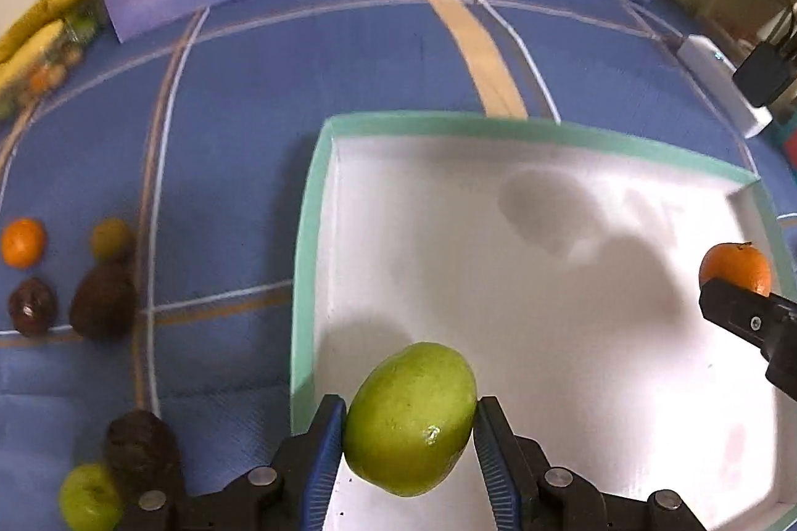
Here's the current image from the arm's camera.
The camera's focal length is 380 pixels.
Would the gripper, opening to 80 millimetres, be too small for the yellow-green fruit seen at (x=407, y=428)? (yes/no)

No

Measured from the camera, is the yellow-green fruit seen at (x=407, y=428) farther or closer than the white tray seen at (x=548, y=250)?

closer

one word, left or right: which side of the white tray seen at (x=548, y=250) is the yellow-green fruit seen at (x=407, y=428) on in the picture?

left

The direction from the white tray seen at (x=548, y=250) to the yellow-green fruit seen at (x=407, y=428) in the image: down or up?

down

